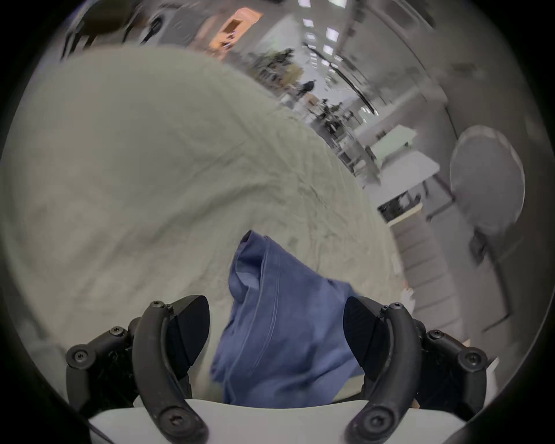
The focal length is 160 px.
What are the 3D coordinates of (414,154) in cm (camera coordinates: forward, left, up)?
(261.8, -304.2, 151.2)

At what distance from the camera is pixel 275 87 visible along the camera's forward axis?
4.370m

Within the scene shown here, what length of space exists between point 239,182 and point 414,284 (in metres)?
1.271

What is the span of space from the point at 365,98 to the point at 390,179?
5.278 m

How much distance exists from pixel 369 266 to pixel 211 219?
0.441 meters

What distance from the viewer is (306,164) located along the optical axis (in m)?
0.432

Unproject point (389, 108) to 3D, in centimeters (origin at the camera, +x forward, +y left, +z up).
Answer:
(408.7, -403.2, 414.9)

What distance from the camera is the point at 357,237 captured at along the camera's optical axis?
0.439 m

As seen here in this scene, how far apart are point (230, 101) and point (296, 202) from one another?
0.314m

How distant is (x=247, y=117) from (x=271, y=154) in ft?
0.438

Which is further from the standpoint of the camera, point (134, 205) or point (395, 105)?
point (395, 105)

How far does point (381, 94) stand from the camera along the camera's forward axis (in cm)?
477.4

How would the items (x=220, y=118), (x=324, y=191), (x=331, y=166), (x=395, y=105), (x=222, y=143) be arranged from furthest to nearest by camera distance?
(x=395, y=105) > (x=331, y=166) > (x=324, y=191) > (x=220, y=118) > (x=222, y=143)

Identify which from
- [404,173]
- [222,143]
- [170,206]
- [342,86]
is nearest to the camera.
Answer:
[170,206]

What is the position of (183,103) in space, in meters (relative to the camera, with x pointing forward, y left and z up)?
(0.211, 0.169, 0.214)

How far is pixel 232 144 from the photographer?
24.0 centimetres

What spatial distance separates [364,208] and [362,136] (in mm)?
5649

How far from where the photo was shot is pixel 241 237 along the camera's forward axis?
0.169 metres

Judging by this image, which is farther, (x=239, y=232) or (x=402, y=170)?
(x=402, y=170)

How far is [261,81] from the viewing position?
12.280ft

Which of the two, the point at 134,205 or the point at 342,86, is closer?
the point at 134,205

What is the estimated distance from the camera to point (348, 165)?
4459mm

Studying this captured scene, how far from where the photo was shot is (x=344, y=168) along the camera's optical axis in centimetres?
89.0
